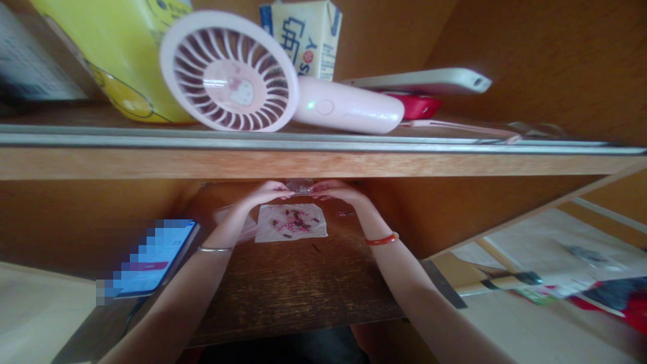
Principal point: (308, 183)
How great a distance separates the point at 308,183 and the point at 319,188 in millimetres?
35

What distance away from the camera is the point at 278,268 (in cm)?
32.0

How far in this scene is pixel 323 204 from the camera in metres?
0.486

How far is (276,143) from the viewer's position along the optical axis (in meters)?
0.087

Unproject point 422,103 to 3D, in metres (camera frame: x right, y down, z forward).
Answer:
(0.120, -0.112, 0.170)

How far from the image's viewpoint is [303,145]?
0.091 metres

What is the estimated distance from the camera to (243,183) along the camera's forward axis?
0.547 metres

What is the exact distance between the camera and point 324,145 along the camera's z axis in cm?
9.2

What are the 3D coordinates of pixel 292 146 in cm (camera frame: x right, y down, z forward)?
(-0.9, -2.7, 8.9)

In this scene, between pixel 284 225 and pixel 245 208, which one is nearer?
pixel 245 208

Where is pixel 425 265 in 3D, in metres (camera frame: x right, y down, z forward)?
(0.248, 0.232, 0.344)

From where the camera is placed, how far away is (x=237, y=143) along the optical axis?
3.30 inches

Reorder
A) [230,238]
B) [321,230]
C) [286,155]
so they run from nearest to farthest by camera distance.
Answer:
[286,155] < [230,238] < [321,230]

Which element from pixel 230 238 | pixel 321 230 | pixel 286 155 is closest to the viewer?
pixel 286 155

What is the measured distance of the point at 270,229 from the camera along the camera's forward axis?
395mm

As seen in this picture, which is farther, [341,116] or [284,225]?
[284,225]

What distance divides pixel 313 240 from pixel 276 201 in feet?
0.601

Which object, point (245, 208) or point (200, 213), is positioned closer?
point (245, 208)

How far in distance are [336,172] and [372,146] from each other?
29mm

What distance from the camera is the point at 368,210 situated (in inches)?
12.80

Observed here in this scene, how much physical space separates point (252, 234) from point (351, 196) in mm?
257

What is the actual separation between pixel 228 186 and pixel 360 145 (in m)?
0.516

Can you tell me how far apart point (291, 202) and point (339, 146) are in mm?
415
